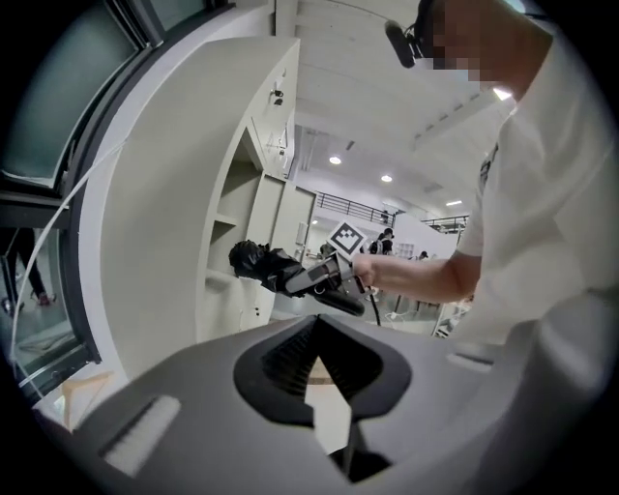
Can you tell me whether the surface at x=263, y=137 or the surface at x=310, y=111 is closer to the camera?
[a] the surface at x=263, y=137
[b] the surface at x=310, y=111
[a]
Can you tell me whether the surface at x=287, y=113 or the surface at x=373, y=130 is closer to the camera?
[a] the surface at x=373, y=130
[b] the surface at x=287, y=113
[b]
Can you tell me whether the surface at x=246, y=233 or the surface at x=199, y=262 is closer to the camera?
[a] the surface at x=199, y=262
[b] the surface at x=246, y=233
[a]
